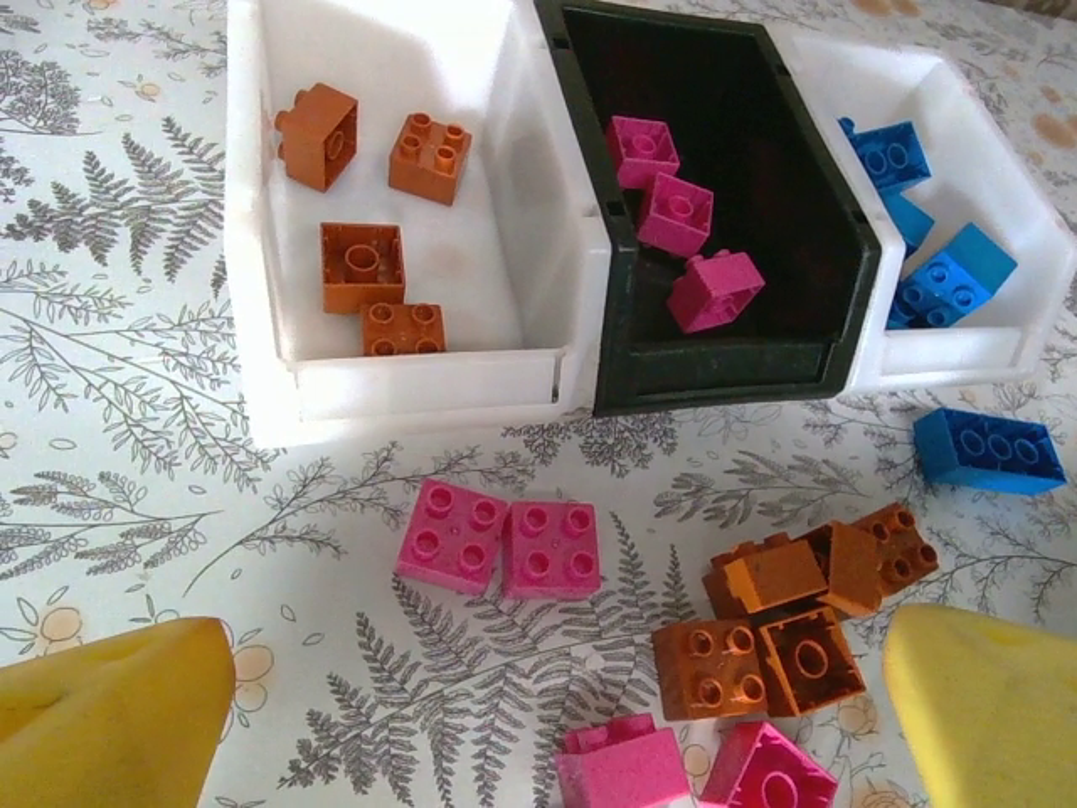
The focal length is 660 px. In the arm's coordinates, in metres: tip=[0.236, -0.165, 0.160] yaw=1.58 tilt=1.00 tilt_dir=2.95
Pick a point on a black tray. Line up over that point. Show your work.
Black tray: pixel (705, 379)
Going straight down, the gripper lands at: (429, 722)
Offset right in the picture ≈ 0.097 m
Offset up in the picture ≈ 0.123 m
Picture right, in the arm's axes = (cos(yaw), sin(yaw)) = (cos(1.58), sin(1.58)) = (-0.009, 1.000)
Picture up, in the arm's axes = (-sin(yaw), cos(yaw)) = (-1.000, -0.009)
Move = offset right × picture right + offset up × picture up = 0.097 × (-0.009, 1.000) + 0.123 × (-1.000, -0.009) = (-0.124, 0.096) m
Goal = tip + move = (0.236, -0.165) + (-0.124, 0.096) = (0.112, -0.069) m
Length of the move = √((-0.124)² + 0.096²) = 0.157 m
Lined up to begin with (within 0.02 m)? 0.157 ≥ 0.02, so no
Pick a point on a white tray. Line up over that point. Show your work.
White tray: pixel (270, 305)
Going straight down, the gripper lands at: (429, 722)
Offset right in the picture ≈ -0.064 m
Offset up in the picture ≈ 0.109 m
Picture right, in the arm's axes = (cos(yaw), sin(yaw)) = (cos(1.58), sin(1.58)) = (-0.009, 1.000)
Picture up, in the arm's axes = (-sin(yaw), cos(yaw)) = (-1.000, -0.009)
Move = offset right × picture right + offset up × picture up = -0.064 × (-0.009, 1.000) + 0.109 × (-1.000, -0.009) = (-0.108, -0.065) m
Goal = tip + move = (0.236, -0.165) + (-0.108, -0.065) = (0.128, -0.230) m
Length of the move = √((-0.108)² + (-0.065)²) = 0.126 m
Lined up to begin with (within 0.02 m)? 0.126 ≥ 0.02, so no
